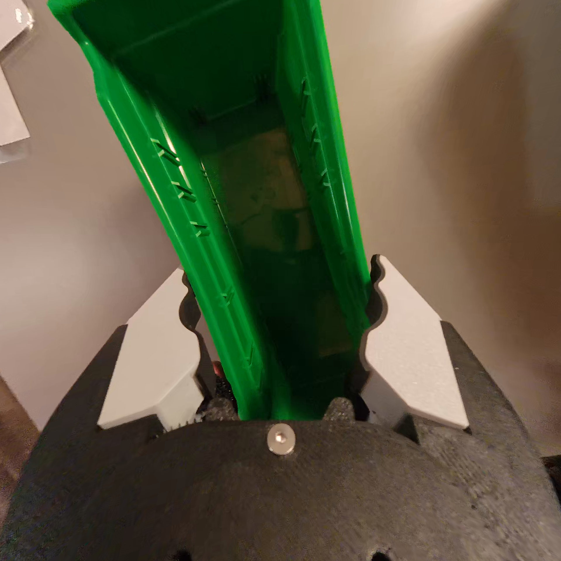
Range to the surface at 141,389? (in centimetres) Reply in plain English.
From where the picture was taken, the surface at 141,389 is about 6.4 cm away.
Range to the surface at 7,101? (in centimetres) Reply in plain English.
From where the picture was taken, the surface at 7,101 is about 21.2 cm away.
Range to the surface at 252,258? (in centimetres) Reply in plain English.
From where the picture was taken, the surface at 252,258 is about 20.8 cm away.
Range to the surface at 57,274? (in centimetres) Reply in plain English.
From where the picture was taken, the surface at 57,274 is about 25.3 cm away.
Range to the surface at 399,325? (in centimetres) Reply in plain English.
From where the picture was taken, the surface at 399,325 is about 8.3 cm away.
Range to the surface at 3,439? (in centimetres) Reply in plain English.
From where the picture was taken, the surface at 3,439 is about 163.1 cm away.
